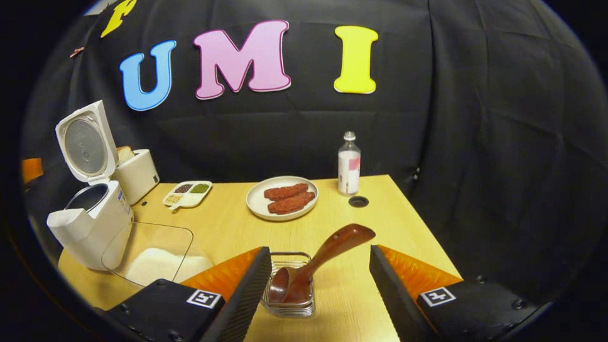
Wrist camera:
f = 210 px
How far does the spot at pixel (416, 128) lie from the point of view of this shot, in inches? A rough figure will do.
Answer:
The depth is 29 in.
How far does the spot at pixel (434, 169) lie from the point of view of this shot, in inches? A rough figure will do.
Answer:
The depth is 29 in.
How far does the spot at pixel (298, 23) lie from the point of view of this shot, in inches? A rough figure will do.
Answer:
The depth is 21 in.
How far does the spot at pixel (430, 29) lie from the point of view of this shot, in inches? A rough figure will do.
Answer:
The depth is 21 in.
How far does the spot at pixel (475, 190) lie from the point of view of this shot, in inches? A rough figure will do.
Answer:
The depth is 21 in.
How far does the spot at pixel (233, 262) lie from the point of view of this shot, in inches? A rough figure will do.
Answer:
The depth is 5 in.
